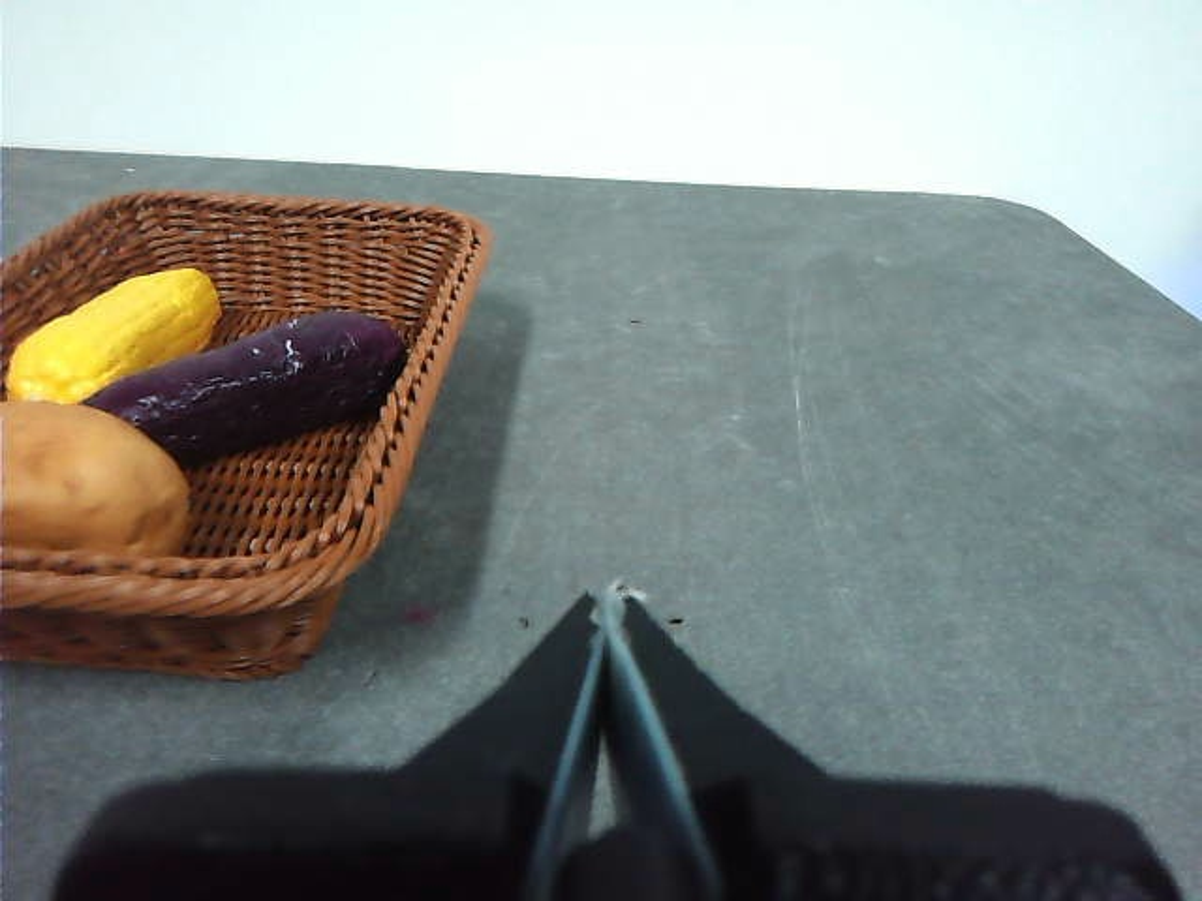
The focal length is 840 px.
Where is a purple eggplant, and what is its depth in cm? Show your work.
Pixel: (320, 370)
Opposite edges: (235, 342), (264, 443)
Size in the image = √((264 - 235)² + (443 - 342)²) = 105 px
Physical size ≈ 4.0 cm
Depth = focal length × physical size / size in the image = 840 × 4.0 / 105 = 32.0 cm
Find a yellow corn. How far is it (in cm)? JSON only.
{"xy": [153, 320], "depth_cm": 35.2}
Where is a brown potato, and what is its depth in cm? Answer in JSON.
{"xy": [89, 483], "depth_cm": 23.9}
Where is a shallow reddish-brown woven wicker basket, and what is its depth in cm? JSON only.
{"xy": [290, 515], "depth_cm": 31.0}
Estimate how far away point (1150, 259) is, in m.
0.767
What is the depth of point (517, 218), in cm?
62.2
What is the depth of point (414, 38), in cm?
64.4
